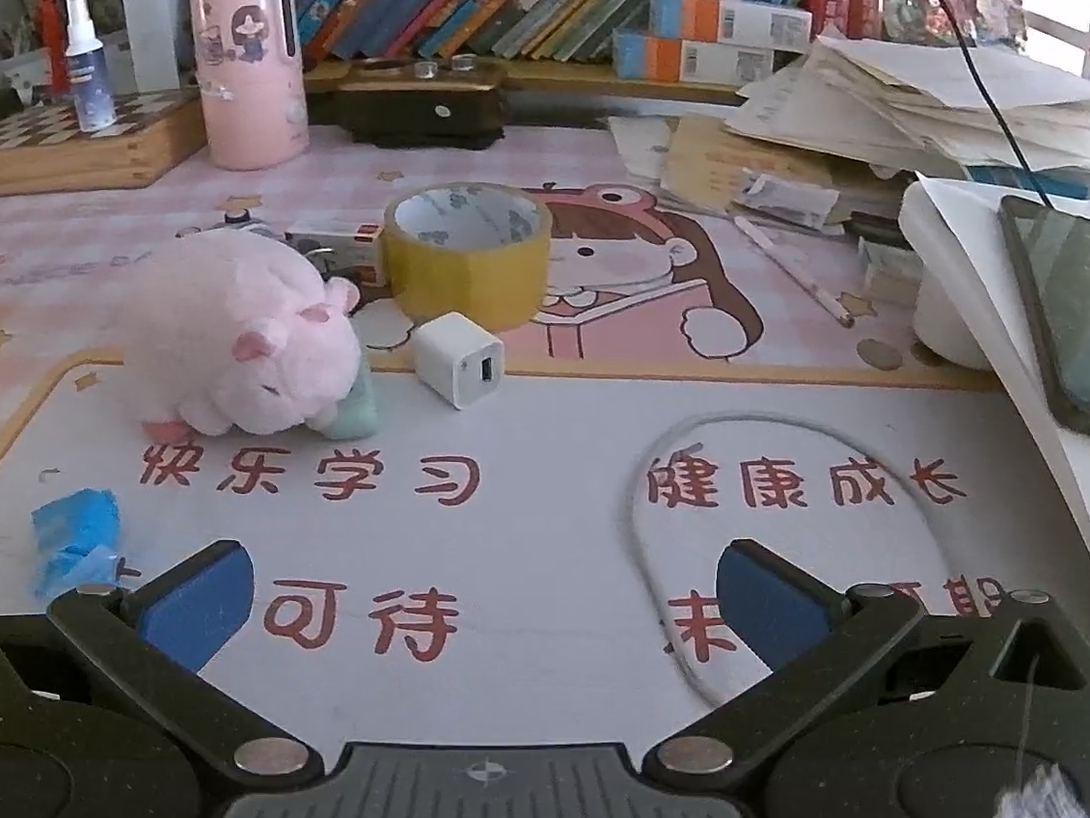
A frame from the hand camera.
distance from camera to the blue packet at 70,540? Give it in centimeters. 20.5
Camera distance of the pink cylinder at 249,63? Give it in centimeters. 48.5
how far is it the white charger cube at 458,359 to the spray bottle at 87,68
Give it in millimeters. 440
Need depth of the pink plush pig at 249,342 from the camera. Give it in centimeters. 22.6
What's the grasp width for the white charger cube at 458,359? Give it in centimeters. 4.1
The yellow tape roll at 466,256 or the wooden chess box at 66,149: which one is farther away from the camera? wooden chess box
